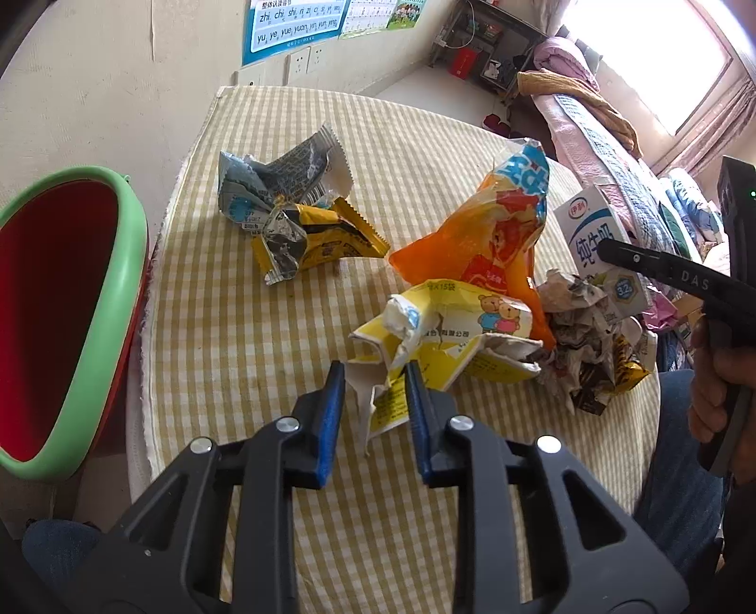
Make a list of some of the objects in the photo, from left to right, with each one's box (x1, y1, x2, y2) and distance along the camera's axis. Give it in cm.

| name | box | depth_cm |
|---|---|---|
| silver blue snack wrapper | [218, 124, 353, 235] | 15.9 |
| yellow snack wrapper | [252, 197, 390, 285] | 14.8 |
| yellow snack wrapper | [346, 279, 543, 445] | 13.8 |
| orange plastic bag | [389, 139, 555, 350] | 15.0 |
| red box | [449, 48, 479, 79] | 161.0 |
| white milk carton | [554, 186, 649, 324] | 18.6 |

